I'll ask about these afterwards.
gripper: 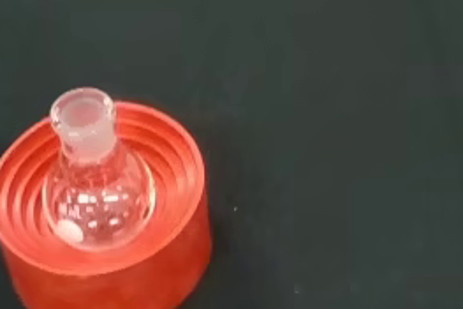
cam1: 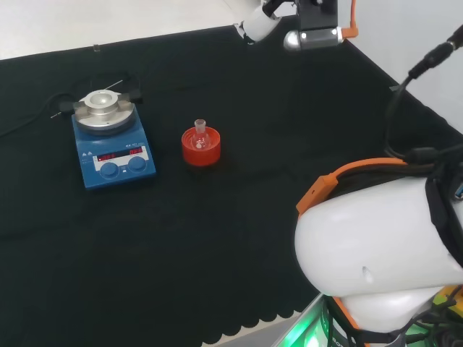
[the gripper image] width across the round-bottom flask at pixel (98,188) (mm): 41
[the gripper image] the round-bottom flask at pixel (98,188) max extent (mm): 69
